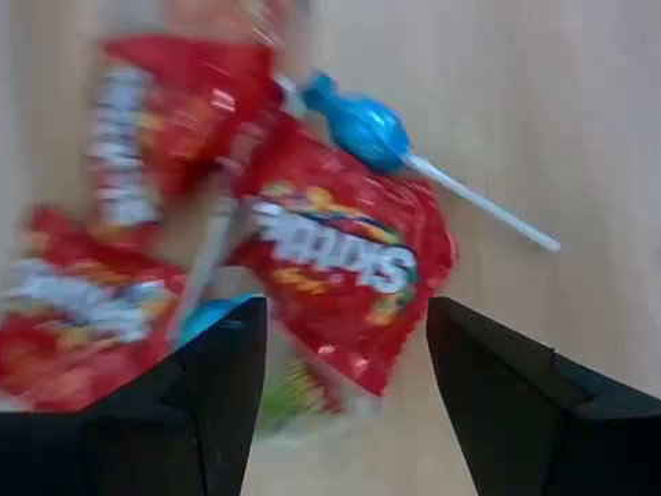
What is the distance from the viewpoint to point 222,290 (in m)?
0.156

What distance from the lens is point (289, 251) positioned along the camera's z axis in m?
0.133

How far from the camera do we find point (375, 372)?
0.468ft

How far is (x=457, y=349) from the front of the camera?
0.091 m

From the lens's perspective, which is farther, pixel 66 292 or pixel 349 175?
pixel 66 292

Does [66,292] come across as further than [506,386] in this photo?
Yes

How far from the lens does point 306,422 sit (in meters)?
0.150

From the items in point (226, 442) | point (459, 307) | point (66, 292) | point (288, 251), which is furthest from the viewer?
point (66, 292)

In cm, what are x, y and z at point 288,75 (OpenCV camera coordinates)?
(-1.5, -6.1, 15.8)

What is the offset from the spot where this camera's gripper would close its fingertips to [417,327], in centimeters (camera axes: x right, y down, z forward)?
(2.1, 0.8, 3.6)

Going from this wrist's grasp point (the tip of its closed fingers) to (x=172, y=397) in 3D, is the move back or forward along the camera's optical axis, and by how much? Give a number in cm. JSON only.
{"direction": "back", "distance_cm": 5.0}

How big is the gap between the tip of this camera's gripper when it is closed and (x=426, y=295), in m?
0.041

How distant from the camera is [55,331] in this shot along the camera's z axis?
15.7 centimetres

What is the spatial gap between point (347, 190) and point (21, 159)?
5.46 inches

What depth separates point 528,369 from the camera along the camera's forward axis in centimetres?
7.1

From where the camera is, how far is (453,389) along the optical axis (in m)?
0.094

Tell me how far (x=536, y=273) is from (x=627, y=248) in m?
0.027

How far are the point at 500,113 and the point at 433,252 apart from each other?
5.0 centimetres

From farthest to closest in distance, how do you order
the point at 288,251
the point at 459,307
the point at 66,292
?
the point at 66,292 > the point at 288,251 > the point at 459,307

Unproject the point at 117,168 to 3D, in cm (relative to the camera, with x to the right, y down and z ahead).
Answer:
(-7.2, -2.7, 14.8)

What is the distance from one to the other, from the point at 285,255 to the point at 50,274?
9.4cm

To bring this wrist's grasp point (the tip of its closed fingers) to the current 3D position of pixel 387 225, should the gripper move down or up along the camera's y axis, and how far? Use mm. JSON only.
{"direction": "up", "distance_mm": 25}

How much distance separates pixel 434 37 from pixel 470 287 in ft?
0.274

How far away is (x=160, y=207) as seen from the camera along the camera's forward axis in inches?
5.94

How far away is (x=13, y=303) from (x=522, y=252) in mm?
182

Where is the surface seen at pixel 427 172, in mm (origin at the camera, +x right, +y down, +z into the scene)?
(30, -24, 142)

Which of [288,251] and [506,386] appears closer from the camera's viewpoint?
[506,386]
